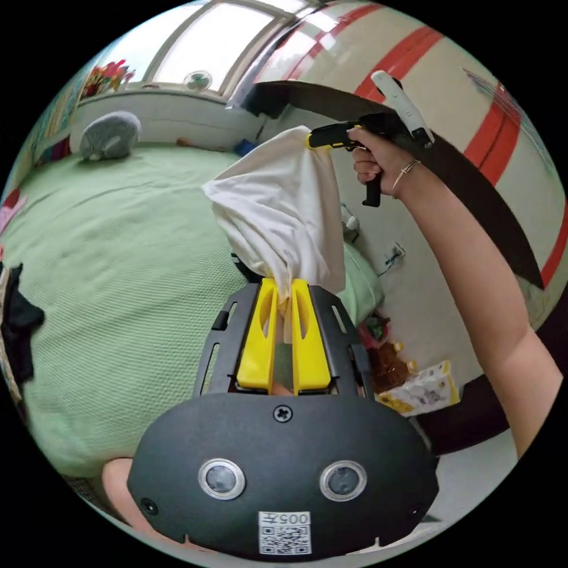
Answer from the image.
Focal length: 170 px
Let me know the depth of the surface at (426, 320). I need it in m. It's roughly 0.709 m from the lens.
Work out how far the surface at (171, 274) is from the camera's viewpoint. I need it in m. The depth is 0.260 m.
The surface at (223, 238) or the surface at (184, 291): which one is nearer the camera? Going with the surface at (184, 291).
